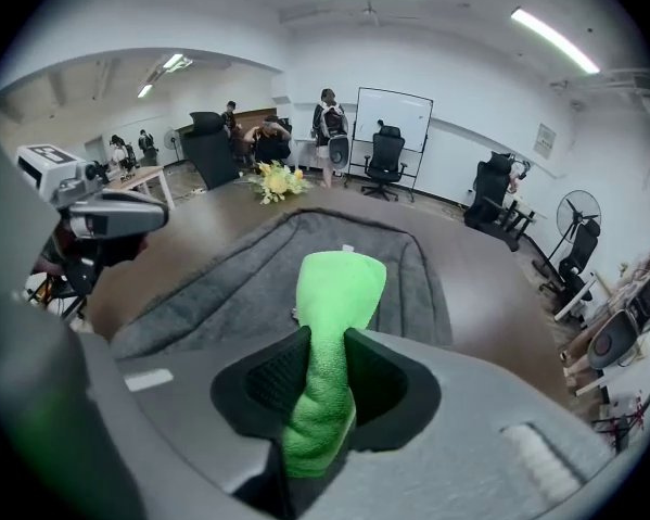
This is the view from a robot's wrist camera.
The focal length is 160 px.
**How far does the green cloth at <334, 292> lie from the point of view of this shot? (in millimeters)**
Around 105 mm.

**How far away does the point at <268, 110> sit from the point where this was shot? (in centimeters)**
Its depth is about 266.8 cm.

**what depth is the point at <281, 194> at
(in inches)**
It's roughly 21.2 in from the lens.

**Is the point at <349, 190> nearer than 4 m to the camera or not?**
yes

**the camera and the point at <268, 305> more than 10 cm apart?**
yes

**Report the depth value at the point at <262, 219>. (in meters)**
Roughly 0.420 m from the viewpoint.

